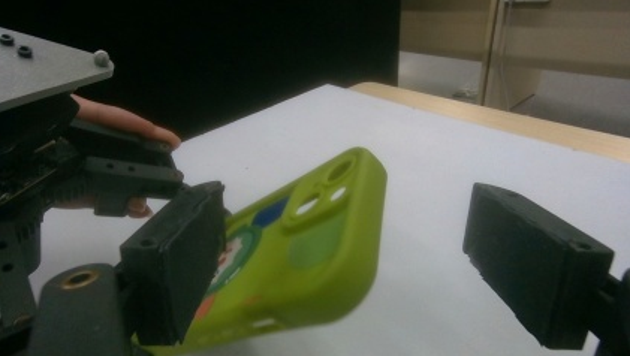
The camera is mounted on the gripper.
Query: From this vantage point, how far off is the phone case at pixel (313,246)? Answer in a sentence.
Result: Relative to the camera, the phone case at pixel (313,246) sits at a depth of 10.4 centimetres.
Query: Please compare the spot at (56,338) and the spot at (566,80) and say which is nearer to the camera. Answer in a sentence.
Result: Of the spot at (56,338) and the spot at (566,80), the lower depth value goes to the spot at (56,338).
Query: The spot at (491,295) closer than the spot at (288,23)?
Result: yes
Query: How far is the spot at (244,60) from me, looking through this camera? Answer in a sentence.
Result: The camera is separated from the spot at (244,60) by 105.8 centimetres.
Query: Which one is less deep in the scene, the spot at (443,17) or the spot at (412,281)? Answer in a sentence.
Result: Of the spot at (443,17) and the spot at (412,281), the one in front from the camera's view is the spot at (412,281).
